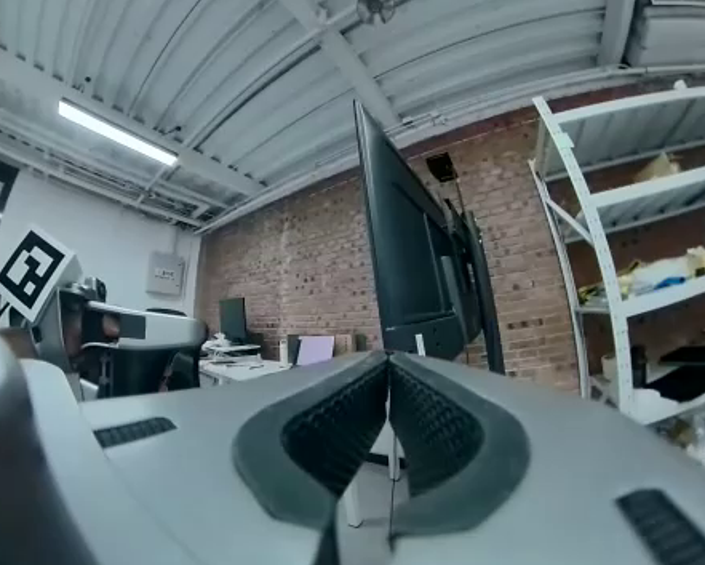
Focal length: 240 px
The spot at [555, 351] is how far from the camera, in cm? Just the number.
112.3
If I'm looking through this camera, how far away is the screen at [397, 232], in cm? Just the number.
51.6
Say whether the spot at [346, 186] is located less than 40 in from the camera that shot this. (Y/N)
N
